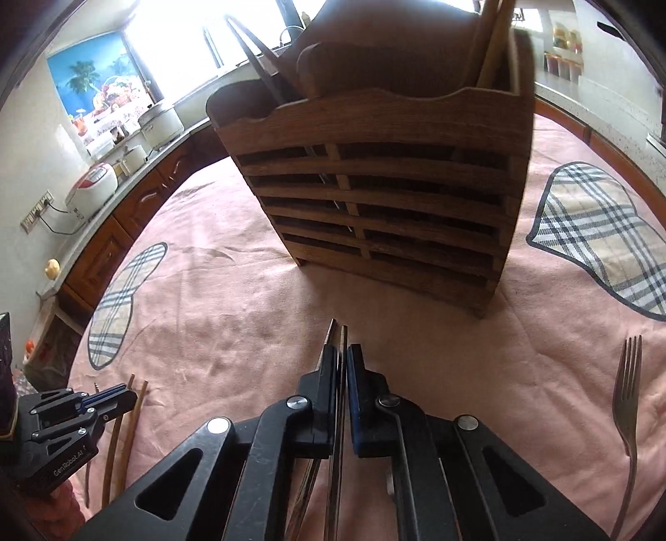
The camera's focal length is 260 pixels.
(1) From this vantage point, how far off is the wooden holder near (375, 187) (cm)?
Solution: 9.5 centimetres.
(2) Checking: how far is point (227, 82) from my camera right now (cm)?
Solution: 120.4 centimetres.
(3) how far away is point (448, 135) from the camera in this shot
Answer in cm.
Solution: 6.1 centimetres.
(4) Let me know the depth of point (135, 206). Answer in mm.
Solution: 782 millimetres.
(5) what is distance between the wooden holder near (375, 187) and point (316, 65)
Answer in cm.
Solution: 5.3 centimetres.
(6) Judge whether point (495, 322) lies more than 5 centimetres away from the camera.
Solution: Yes.
